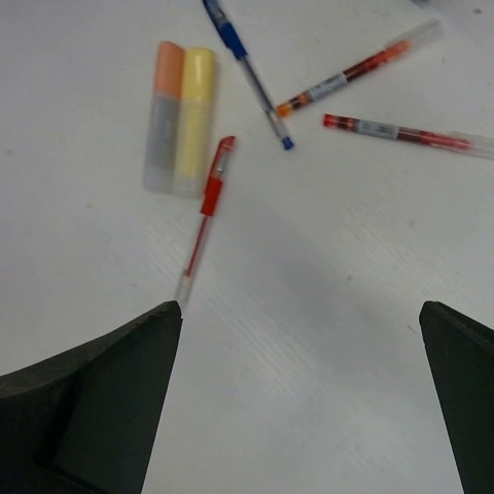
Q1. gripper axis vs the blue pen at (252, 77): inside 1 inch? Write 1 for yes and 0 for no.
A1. 0

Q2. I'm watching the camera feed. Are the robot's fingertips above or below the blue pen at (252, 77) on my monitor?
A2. below

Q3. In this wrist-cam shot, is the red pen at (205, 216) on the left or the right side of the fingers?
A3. left

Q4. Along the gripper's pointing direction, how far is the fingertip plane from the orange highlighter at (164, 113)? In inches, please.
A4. 8.2 inches

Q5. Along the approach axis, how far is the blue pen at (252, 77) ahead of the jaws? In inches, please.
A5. 9.3 inches

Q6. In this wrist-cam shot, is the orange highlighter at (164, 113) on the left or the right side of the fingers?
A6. left

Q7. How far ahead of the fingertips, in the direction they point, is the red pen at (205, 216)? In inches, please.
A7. 6.1 inches

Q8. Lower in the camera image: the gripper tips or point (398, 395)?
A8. point (398, 395)

